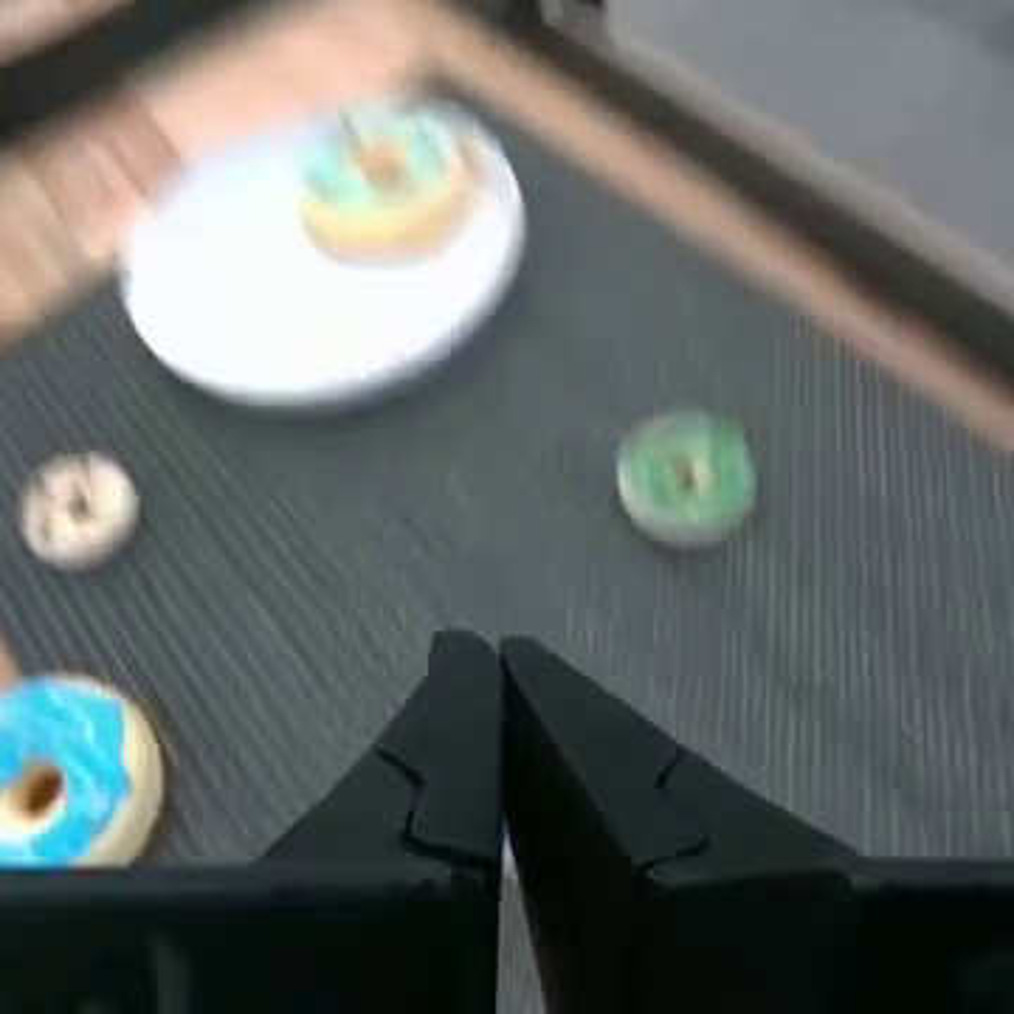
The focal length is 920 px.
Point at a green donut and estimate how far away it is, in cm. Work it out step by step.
Position in the image: (683, 452)
Endpoints: (619, 493), (752, 466)
Apparent span = sqrt((752 - 619)^2 + (493 - 466)^2) = 136 px
True span: about 5.0 cm
Depth = focal length * true span / apparent span = 920 * 5.0 / 136 = 33.8 cm
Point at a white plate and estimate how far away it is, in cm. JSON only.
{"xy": [288, 328], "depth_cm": 43.6}
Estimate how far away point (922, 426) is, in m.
0.357
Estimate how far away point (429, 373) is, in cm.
41.4
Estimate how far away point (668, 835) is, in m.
0.062
